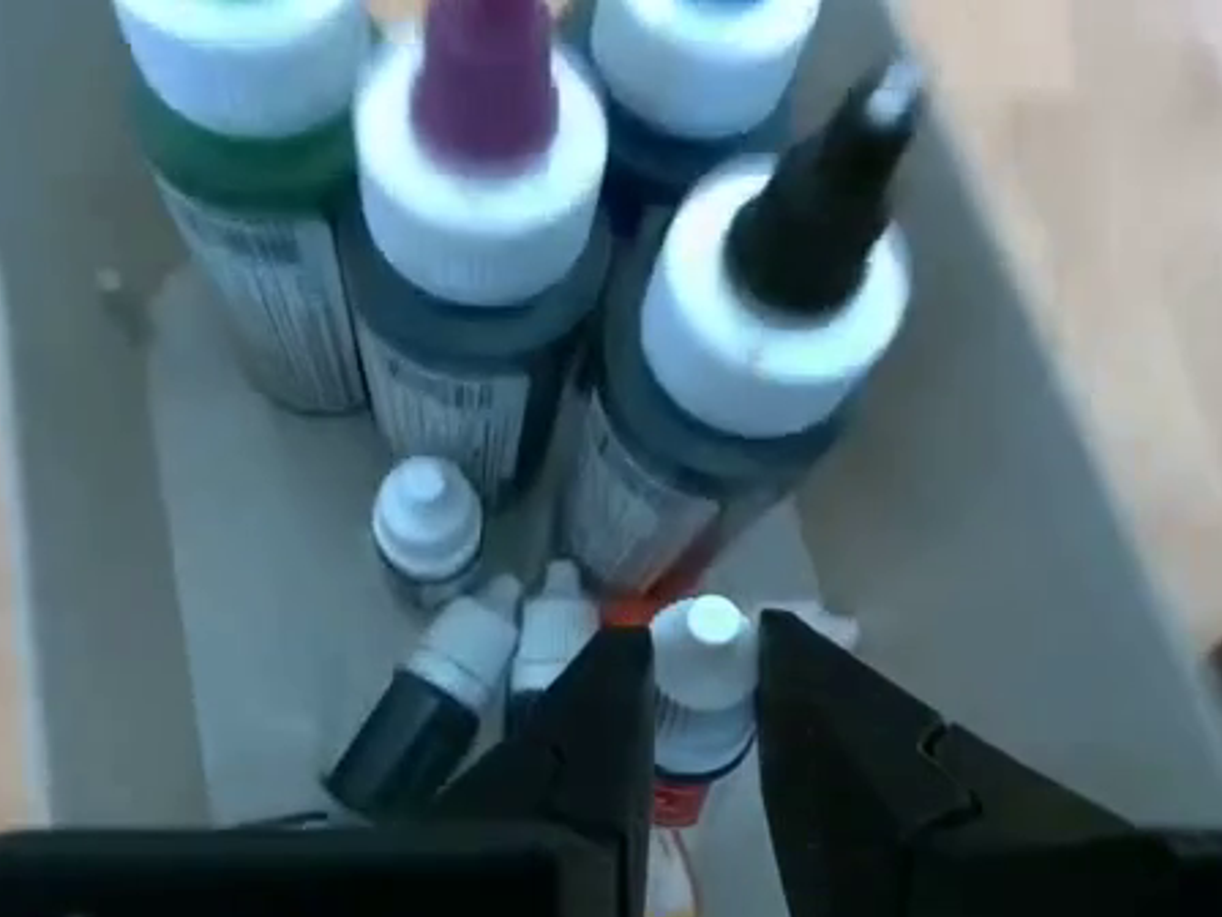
<question>To switch this shot from landscape to portrait, suppose you rotate it a quarter turn to the right, clockwise. Would the white cap at 759,369 then sit below or above the small white-capped bottle at 426,522?</question>
<answer>Below.</answer>
<question>Suppose the small white-capped bottle at 426,522 gets carried past the white cap at 759,369 to its far side. Would it go left or right across the image?</question>
<answer>Right.</answer>
